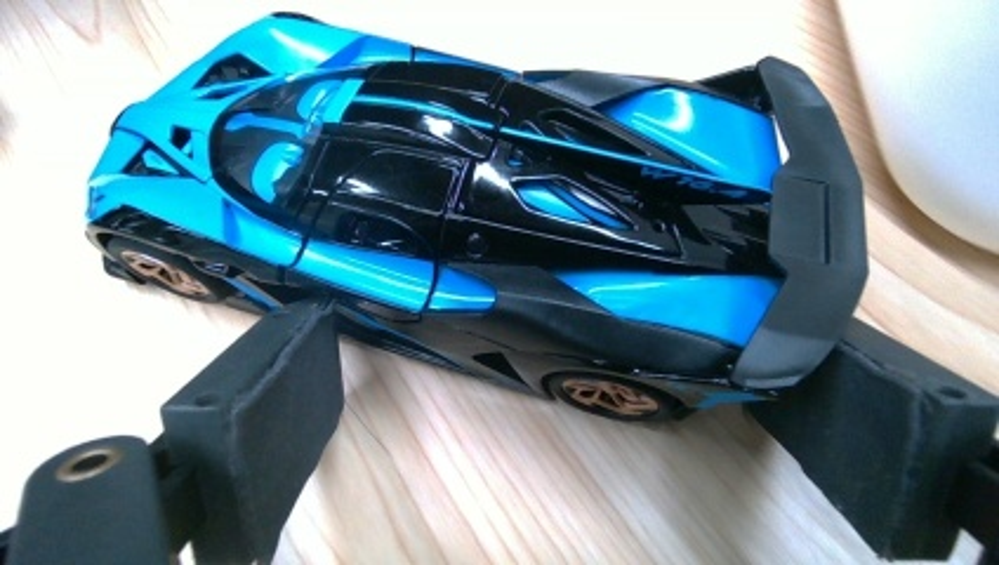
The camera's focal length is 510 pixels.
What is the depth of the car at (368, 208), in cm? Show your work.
Actual size ≈ 12.7 cm
Endpoints: (90, 182), (866, 255)
Size in the image = √((866 - 90)² + (255 - 182)²) = 779 px
Distance from the camera = focal length · actual size / size in the image = 510 · 12.7 / 779 = 8.3 cm
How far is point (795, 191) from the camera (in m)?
0.08
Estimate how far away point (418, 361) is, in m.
0.11
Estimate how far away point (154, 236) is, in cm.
9.2
